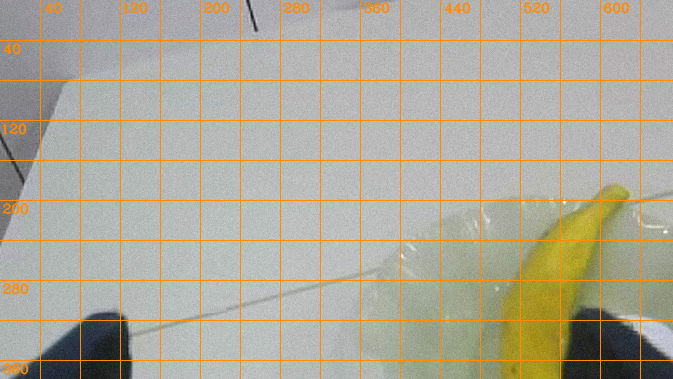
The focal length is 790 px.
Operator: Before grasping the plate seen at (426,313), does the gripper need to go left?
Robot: Nope
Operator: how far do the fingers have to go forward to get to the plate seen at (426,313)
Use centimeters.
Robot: 35.8
